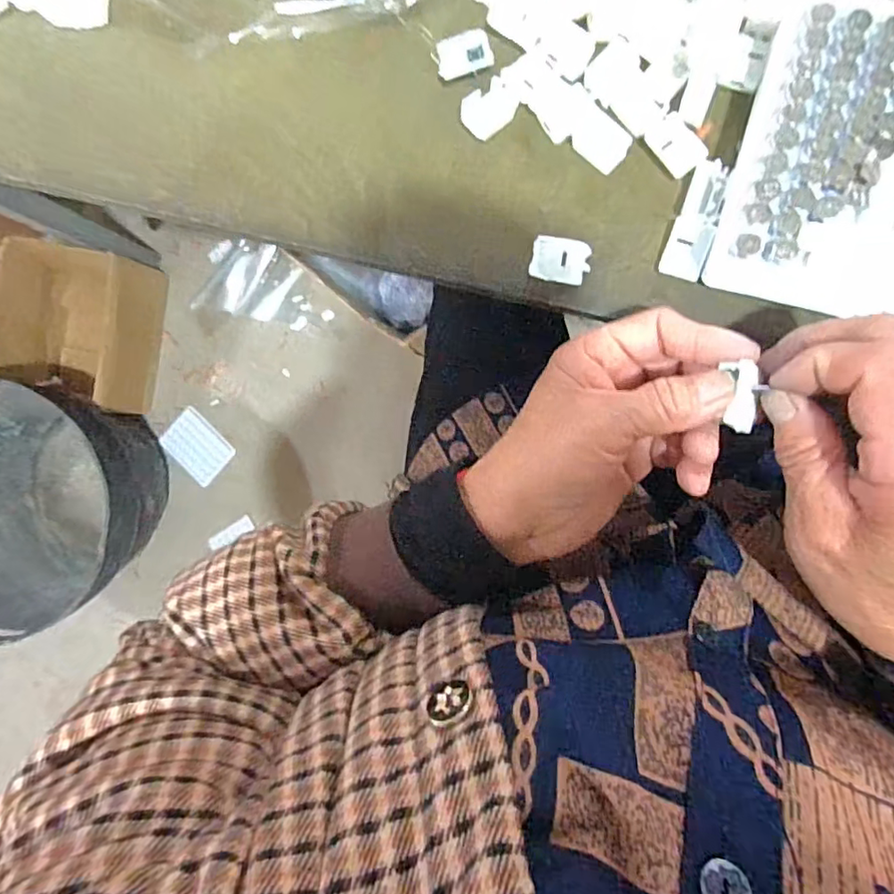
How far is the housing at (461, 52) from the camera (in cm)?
29.0
